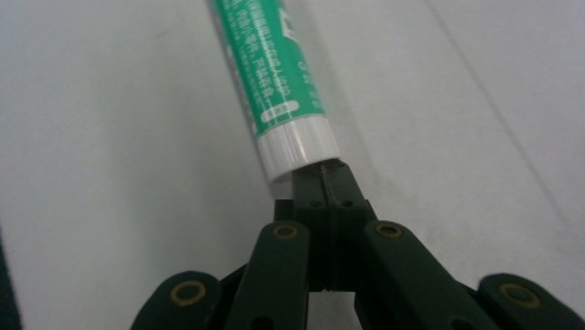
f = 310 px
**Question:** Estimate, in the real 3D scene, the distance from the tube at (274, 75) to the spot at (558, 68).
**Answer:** 9.9 centimeters

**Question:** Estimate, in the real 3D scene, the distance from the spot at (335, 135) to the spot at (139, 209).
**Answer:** 8.2 centimeters

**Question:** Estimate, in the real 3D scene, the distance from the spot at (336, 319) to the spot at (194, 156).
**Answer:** 7.8 centimeters

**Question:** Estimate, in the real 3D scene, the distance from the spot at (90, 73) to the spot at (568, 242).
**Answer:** 19.3 centimeters

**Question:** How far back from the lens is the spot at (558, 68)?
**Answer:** 10.6 centimeters

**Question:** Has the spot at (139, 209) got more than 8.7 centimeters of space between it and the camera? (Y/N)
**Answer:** Y

